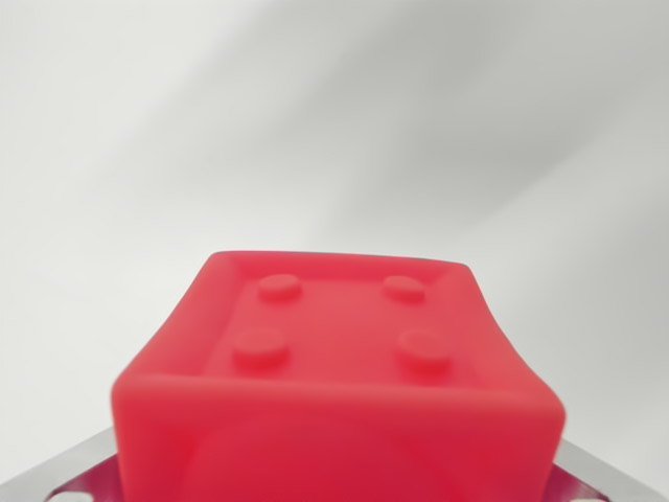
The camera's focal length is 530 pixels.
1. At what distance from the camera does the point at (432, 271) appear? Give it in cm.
Maybe 10.3cm.
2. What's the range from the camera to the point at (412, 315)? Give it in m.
The point at (412, 315) sits about 0.086m away.
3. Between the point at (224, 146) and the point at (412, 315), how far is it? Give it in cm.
Just about 15.9cm.
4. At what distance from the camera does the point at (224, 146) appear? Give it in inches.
Estimated at 8.8in.
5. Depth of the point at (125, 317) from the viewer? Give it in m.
Estimated at 0.247m.
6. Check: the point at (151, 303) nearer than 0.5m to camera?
yep
